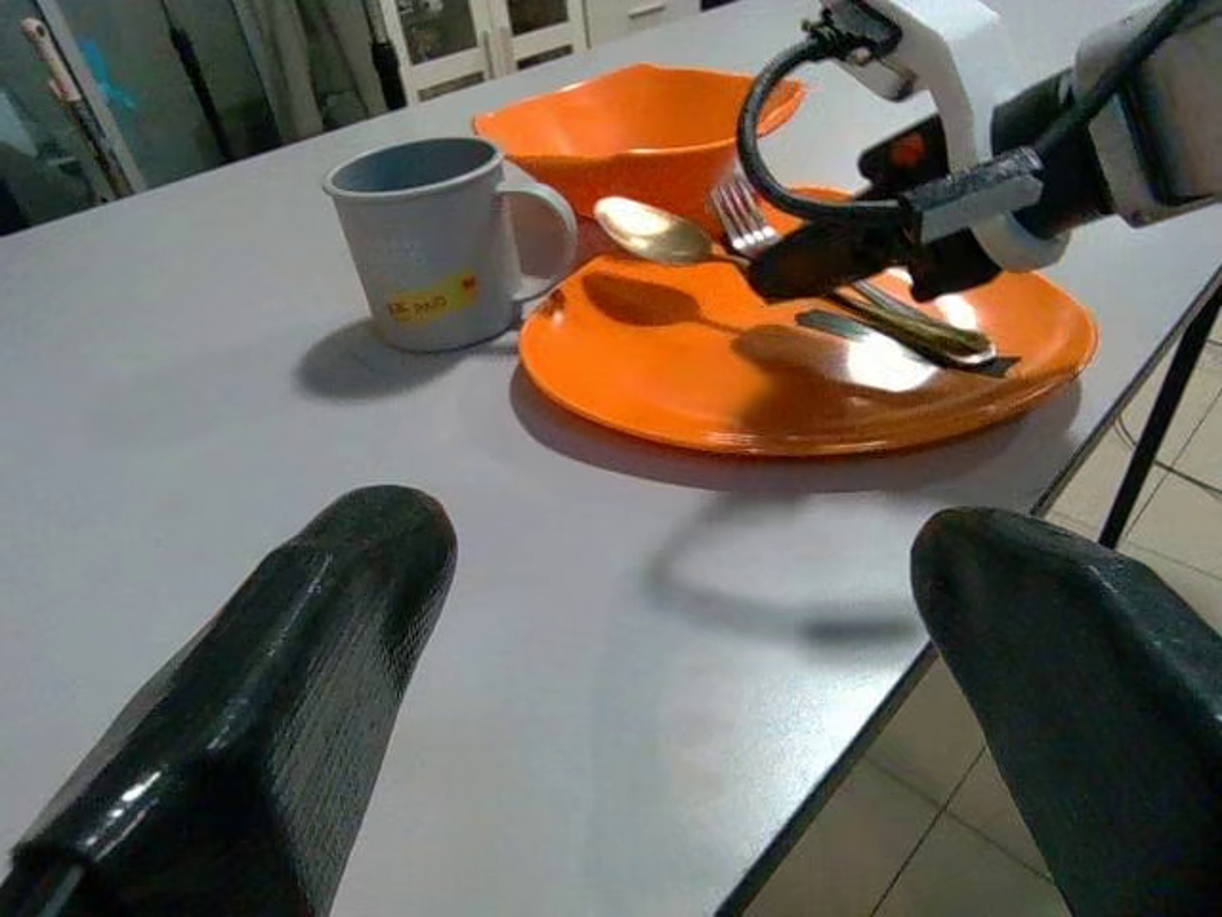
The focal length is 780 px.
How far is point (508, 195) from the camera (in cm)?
34.0
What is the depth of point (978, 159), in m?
0.230
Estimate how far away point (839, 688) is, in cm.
20.3
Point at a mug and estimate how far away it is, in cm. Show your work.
Pixel: (445, 295)
Opposite edges: (357, 271), (559, 196)
Span in pixels = √((559 - 357)² + (271 - 196)²) = 215 px
Real span ≈ 9.6 cm
Depth = focal length · real span / span in pixels = 780 · 9.6 / 215 = 34.8 cm
